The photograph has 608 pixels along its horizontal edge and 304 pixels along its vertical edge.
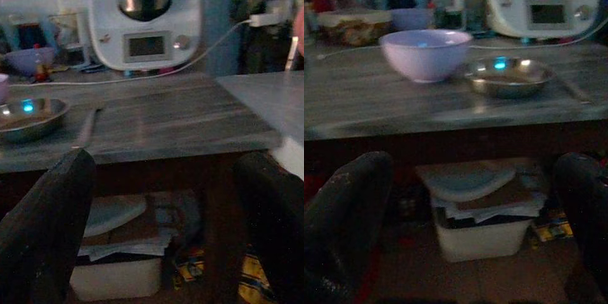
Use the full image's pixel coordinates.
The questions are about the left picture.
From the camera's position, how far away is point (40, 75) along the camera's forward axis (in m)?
0.689

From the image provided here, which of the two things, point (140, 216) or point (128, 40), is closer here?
point (128, 40)

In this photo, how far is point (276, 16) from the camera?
0.646m

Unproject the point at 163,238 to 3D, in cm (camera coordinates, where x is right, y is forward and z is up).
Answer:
(3.5, 77.2, -25.8)

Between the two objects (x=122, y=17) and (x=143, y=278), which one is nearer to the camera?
(x=122, y=17)

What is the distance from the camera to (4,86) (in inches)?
16.16

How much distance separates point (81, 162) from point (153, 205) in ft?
2.500

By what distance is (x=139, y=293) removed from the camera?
85.9cm

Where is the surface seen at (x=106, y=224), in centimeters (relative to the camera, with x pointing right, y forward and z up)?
(-13.0, 72.5, -20.4)

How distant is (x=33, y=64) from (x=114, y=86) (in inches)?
11.99

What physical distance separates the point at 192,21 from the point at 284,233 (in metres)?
0.682

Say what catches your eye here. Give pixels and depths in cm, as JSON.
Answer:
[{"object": "white kitchen machine", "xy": [145, 31], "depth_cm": 65.6}]

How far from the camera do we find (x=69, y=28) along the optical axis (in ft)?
2.612

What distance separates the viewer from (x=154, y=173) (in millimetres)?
336

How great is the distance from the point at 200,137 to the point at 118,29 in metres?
0.463

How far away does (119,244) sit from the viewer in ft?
2.451

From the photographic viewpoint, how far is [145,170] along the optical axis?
0.332 meters

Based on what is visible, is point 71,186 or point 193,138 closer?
point 71,186
